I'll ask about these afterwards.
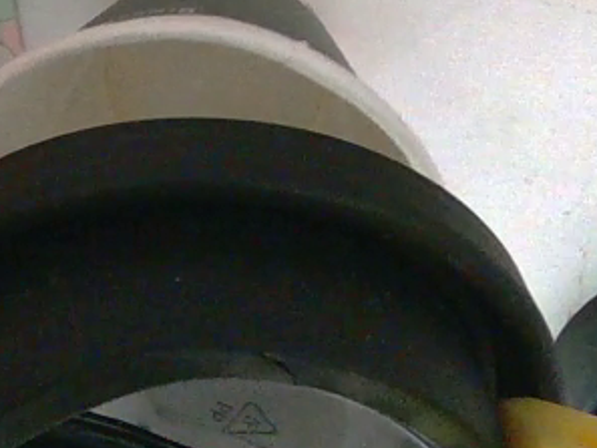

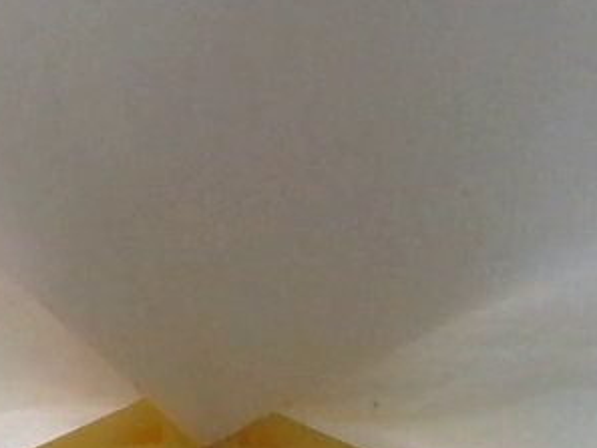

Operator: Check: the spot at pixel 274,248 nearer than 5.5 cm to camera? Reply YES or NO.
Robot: NO.
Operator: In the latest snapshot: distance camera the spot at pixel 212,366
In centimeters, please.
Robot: Approximately 9.0 cm.
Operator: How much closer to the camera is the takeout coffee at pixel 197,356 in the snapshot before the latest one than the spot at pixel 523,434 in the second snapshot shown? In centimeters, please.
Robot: 2.7 cm.
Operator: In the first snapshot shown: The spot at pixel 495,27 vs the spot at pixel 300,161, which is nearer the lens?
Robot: The spot at pixel 300,161.
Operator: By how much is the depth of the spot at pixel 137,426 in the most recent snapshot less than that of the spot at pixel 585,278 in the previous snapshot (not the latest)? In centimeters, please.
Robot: 17.3 cm.
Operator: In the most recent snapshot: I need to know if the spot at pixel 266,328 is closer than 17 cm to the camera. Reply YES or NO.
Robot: YES.
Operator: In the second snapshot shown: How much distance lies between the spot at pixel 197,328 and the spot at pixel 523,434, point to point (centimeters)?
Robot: Approximately 3.8 cm.
